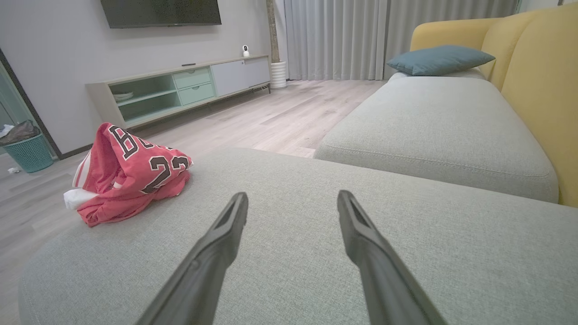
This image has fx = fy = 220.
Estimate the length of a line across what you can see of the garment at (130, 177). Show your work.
Real size ≈ 15.2 cm
Opposite edges: (107, 222), (149, 142)
Apparent size = sqrt((149 - 107)^2 + (222 - 142)^2) = 90 px
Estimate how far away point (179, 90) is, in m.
2.081
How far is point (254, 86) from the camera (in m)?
2.900
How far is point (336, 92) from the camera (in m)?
2.853
